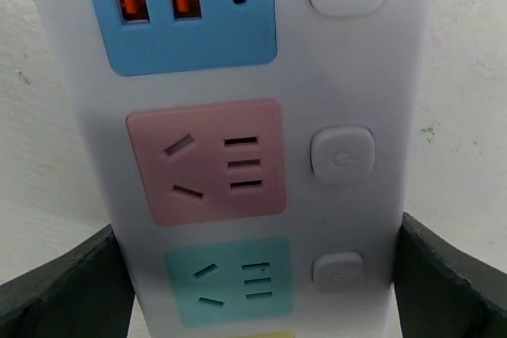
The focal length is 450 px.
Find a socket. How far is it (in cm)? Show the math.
Location: (209, 159)
Edges: (140, 170), (282, 156)
Apparent size = sqrt((282 - 140)^2 + (170 - 156)^2) = 143 px
Actual size ≈ 3.3 cm
Distance = focal length * actual size / apparent size = 450 * 3.3 / 143 = 10.4 cm
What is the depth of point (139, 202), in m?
0.108
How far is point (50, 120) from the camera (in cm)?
12.7
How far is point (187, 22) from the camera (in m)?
0.087
